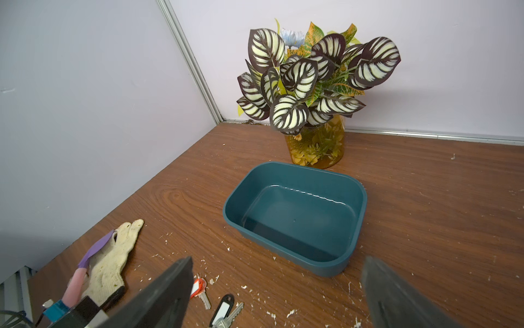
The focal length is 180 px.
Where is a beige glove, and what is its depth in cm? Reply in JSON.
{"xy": [104, 286], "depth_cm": 38.1}
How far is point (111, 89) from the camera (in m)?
0.57
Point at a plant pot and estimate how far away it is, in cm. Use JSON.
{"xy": [315, 148], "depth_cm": 42.9}
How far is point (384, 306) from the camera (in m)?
0.08
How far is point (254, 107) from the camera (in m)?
0.30
